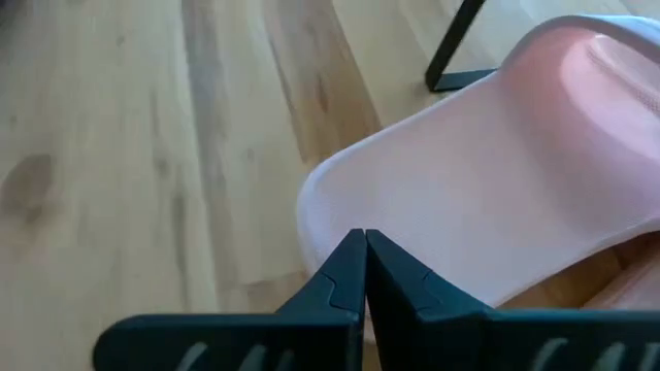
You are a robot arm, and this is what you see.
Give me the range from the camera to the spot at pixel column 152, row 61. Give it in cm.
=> About 16.8 cm.
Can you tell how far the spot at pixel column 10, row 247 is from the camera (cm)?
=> Looks like 12.1 cm.
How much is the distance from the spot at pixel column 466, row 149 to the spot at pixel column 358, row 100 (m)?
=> I'd say 0.060 m.
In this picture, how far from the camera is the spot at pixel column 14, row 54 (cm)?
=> The depth is 15.8 cm.
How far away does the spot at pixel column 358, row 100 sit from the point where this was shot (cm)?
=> I'd estimate 17.6 cm.
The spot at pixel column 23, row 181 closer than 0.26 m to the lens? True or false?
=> true
